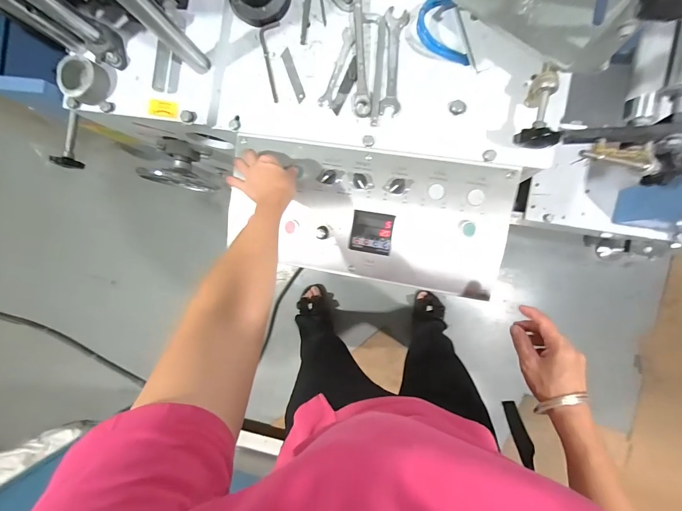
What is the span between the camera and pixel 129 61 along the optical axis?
0.61 m

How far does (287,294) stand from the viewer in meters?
1.31

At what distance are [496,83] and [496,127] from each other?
7.2 cm

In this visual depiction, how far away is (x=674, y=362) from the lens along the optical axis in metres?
1.14

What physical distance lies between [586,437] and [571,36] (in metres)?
0.49

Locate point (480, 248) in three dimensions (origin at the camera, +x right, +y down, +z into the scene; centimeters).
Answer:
(23.8, -1.2, 55.0)

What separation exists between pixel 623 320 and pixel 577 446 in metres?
1.07

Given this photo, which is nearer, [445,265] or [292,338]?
[445,265]

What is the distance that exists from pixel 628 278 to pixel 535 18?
1051mm

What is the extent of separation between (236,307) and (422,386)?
505 mm

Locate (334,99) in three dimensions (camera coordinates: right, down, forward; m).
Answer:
(-0.011, -0.272, 0.562)

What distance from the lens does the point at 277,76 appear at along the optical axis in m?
0.58

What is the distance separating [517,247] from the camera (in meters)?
1.24

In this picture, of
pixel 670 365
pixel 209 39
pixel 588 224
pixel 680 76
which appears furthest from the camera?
pixel 670 365

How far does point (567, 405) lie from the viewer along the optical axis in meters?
0.37

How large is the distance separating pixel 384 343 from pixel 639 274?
886 mm

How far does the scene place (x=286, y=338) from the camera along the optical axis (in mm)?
1301

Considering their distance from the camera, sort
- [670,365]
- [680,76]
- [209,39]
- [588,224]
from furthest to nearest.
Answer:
[670,365]
[588,224]
[209,39]
[680,76]

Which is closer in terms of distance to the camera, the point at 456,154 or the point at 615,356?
the point at 456,154

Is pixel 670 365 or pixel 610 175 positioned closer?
pixel 610 175

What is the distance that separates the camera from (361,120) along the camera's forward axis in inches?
21.79

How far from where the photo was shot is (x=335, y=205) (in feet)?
1.92

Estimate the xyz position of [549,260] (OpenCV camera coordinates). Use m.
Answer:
(0.779, 0.017, 1.207)
